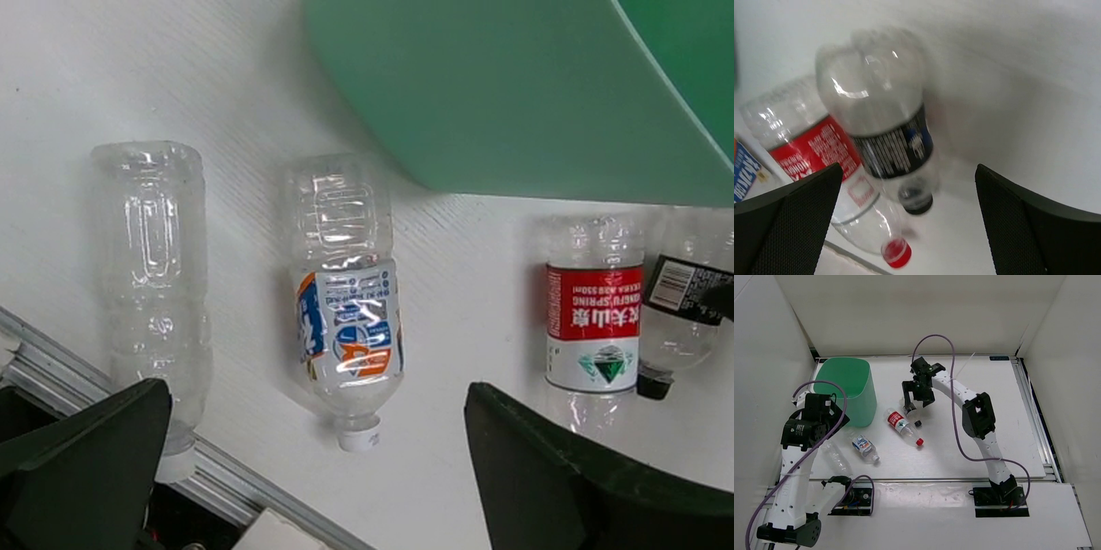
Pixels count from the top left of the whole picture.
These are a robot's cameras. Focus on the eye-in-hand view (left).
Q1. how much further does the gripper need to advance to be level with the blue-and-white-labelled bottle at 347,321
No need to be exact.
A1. approximately 13 centimetres

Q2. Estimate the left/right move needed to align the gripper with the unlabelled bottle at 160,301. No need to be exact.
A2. left by 10 centimetres

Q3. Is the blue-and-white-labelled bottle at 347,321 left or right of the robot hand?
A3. right

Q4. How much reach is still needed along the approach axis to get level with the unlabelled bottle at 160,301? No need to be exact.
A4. approximately 14 centimetres

